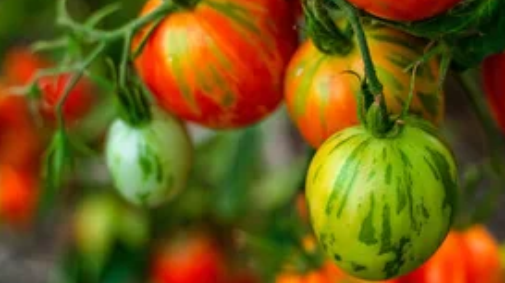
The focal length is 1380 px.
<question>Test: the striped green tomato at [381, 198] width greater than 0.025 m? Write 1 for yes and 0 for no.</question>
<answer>1</answer>
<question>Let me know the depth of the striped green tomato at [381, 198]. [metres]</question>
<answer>Roughly 0.365 m.</answer>
